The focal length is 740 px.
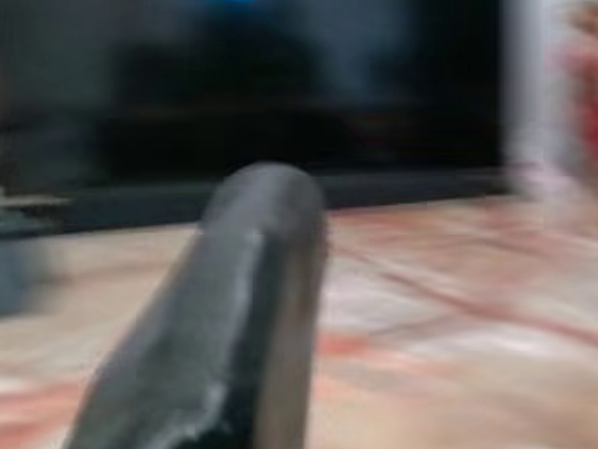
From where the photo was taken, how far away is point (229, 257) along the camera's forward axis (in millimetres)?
70

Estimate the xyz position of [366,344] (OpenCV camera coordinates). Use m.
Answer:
(0.049, 0.084, 0.518)

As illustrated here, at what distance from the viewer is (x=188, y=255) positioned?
7.5cm

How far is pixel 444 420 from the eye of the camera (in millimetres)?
412

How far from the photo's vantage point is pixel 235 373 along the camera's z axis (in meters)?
0.060

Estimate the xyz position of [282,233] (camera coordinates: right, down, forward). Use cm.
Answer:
(-0.1, 0.1, 7.5)

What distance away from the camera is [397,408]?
1.414ft

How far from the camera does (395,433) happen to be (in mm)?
406

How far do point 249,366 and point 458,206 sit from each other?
0.841 metres

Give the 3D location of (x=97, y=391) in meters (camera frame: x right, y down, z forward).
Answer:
(-0.017, 0.014, 0.065)

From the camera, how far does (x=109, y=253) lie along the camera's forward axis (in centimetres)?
81.4

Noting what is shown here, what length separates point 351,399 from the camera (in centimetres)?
44.6

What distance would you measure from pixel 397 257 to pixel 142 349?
0.670 m

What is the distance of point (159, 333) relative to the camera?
0.064 m
